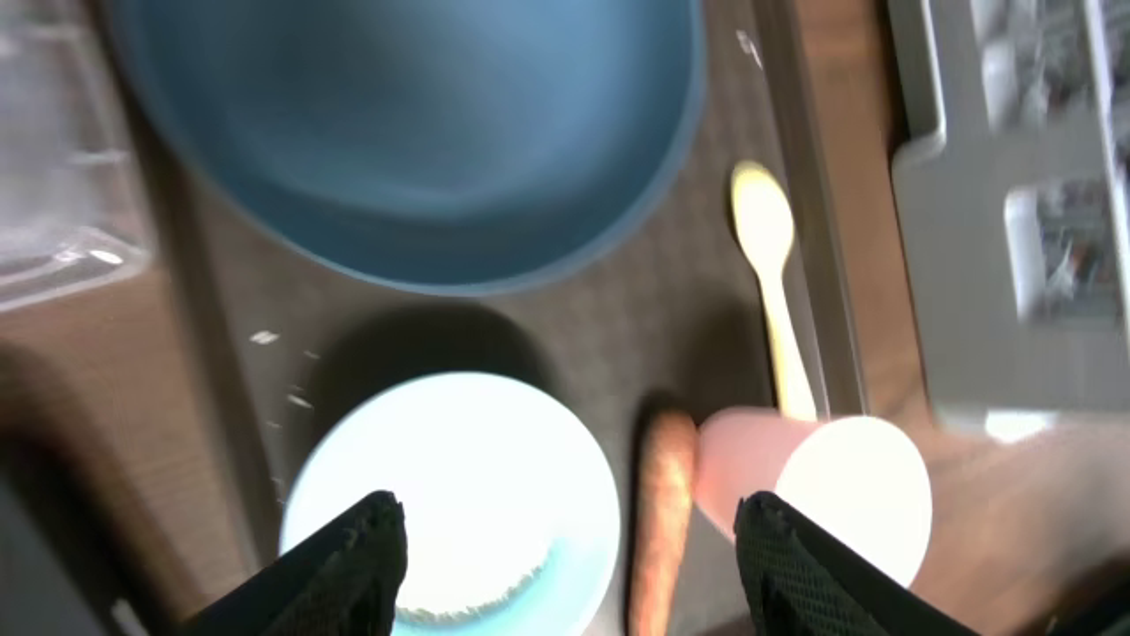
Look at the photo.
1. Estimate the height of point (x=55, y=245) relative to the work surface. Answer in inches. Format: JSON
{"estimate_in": 0.0}
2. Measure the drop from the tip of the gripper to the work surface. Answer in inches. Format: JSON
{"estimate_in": 6.5}
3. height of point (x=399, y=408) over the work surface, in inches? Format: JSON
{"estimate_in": 1.7}
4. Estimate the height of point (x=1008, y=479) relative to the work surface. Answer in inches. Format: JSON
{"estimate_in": 0.0}
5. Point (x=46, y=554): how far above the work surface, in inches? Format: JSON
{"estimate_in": 1.1}
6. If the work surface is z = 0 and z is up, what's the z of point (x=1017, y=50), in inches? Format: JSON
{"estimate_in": 2.7}
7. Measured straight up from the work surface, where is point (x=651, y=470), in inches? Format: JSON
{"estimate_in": 0.8}
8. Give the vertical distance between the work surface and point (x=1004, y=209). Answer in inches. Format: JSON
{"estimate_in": 2.2}
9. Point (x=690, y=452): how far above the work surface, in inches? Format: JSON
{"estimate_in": 1.0}
